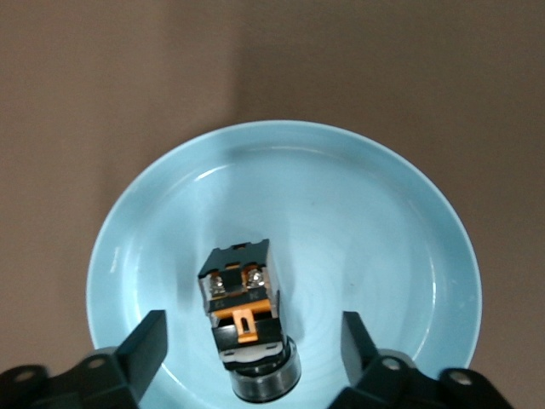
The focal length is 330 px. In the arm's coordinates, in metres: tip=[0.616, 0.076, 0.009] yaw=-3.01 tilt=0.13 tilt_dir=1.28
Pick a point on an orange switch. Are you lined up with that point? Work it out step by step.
Orange switch: pixel (246, 314)
Going straight down, the gripper lands at: (254, 333)
Gap right in the picture ≈ 0.000 m
Gap up in the picture ≈ 0.023 m
Picture right, in the arm's axes = (cos(yaw), sin(yaw)) = (cos(-3.01), sin(-3.01)) = (-0.991, -0.131)
Picture up, in the arm's axes = (-sin(yaw), cos(yaw)) = (0.131, -0.991)
Move = gap right × picture right + gap up × picture up = 0.000 × (-0.991, -0.131) + 0.023 × (0.131, -0.991) = (0.003, -0.023) m
Target = tip + move = (0.616, 0.076) + (0.003, -0.023) = (0.619, 0.053) m
Length of the move = √(0.003² + (-0.023)²) = 0.023 m
Lined up (within 0.02 m)? 0.023 ≥ 0.02, so no
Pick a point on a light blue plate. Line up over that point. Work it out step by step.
Light blue plate: pixel (375, 221)
Going straight down, the gripper lands at: (254, 333)
Gap right in the picture ≈ 0.060 m
Gap up in the picture ≈ 0.055 m
Picture right, in the arm's axes = (cos(yaw), sin(yaw)) = (cos(-3.01), sin(-3.01)) = (-0.991, -0.131)
Picture up, in the arm's axes = (-sin(yaw), cos(yaw)) = (0.131, -0.991)
Move = gap right × picture right + gap up × picture up = 0.060 × (-0.991, -0.131) + 0.055 × (0.131, -0.991) = (-0.052, -0.062) m
Target = tip + move = (0.616, 0.076) + (-0.052, -0.062) = (0.564, 0.014) m
Length of the move = √((-0.052)² + (-0.062)²) = 0.081 m
Lined up already (within 0.02 m)? 0.081 ≥ 0.02, so no
